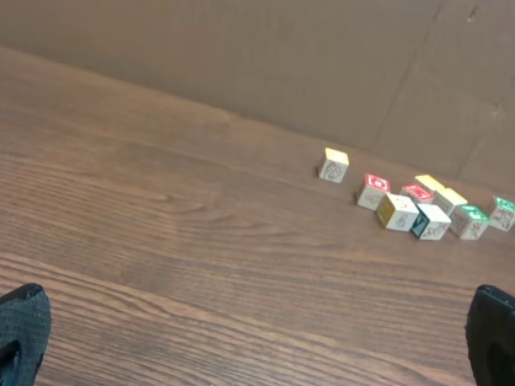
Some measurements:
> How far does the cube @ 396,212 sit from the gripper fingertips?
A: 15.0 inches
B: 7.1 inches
A
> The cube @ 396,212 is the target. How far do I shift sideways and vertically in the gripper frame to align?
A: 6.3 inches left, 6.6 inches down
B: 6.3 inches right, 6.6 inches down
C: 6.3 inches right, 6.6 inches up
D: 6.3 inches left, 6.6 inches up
B
